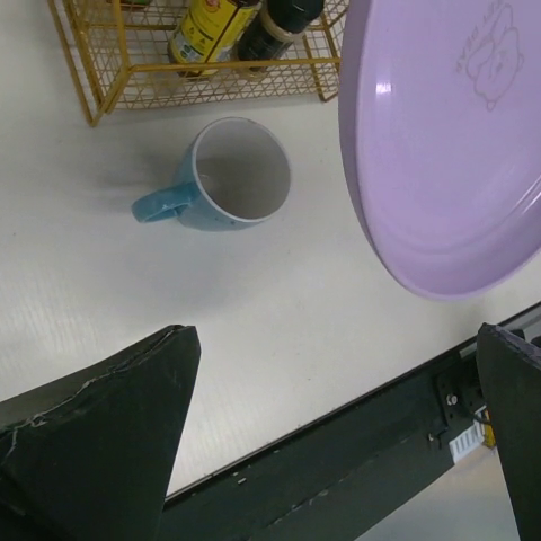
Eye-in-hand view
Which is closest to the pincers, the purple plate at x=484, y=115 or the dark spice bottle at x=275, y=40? purple plate
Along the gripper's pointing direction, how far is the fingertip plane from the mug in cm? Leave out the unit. 24.7
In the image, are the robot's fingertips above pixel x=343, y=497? yes
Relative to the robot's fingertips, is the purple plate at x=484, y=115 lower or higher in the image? higher
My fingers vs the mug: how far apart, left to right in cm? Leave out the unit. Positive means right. -9.7
